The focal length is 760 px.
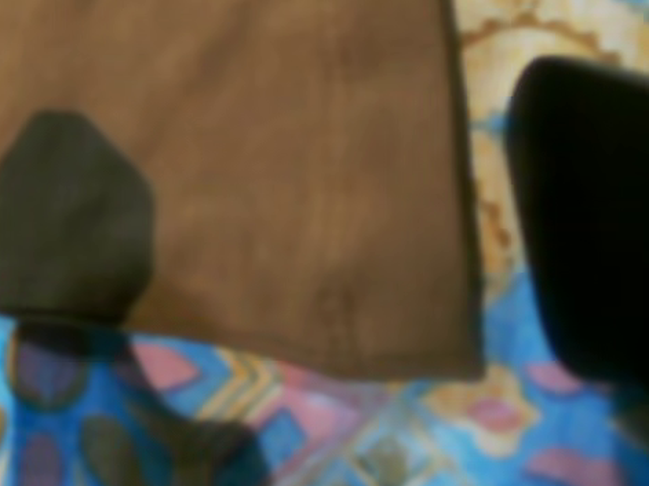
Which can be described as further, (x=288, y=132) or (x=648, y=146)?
(x=288, y=132)

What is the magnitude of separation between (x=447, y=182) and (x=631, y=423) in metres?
0.043

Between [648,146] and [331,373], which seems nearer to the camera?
[648,146]

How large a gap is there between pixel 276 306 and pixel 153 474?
0.121ft

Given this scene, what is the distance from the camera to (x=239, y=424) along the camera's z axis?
132 millimetres

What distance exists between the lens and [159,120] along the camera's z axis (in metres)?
0.132

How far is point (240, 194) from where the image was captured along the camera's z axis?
0.130 metres

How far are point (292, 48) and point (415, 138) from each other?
1.01 inches

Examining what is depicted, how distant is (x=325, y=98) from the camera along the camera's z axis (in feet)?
0.418

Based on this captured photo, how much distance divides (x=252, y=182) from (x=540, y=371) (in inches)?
2.10

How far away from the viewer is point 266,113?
129 millimetres

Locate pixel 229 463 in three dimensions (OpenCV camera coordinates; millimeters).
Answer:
(-17, 37, 132)

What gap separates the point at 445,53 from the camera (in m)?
0.124

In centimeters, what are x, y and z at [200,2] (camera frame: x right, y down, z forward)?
(-2.2, -4.3, 13.0)

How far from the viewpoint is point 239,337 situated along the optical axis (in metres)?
0.131

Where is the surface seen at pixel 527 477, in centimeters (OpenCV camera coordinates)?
(2.9, 3.4, 12.4)

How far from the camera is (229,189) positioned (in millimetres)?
131

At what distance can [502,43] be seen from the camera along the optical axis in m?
0.123

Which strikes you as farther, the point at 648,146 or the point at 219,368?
the point at 219,368

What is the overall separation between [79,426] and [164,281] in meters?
0.031

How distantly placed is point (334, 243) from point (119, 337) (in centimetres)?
4.2
